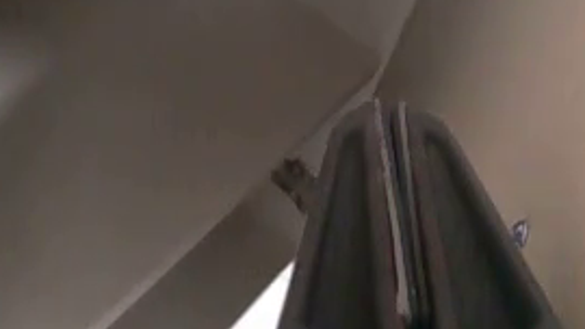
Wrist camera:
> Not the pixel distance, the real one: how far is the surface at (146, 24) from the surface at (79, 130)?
It's about 8.9 cm.
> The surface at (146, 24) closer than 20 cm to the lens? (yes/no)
No
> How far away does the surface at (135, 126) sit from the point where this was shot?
37.5 cm.
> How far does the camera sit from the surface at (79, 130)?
36.6 cm or so.
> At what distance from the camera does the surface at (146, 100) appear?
Approximately 38.7 cm.
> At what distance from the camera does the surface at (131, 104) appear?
38.4 cm, roughly.
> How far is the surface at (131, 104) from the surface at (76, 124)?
Looks like 3.1 cm.
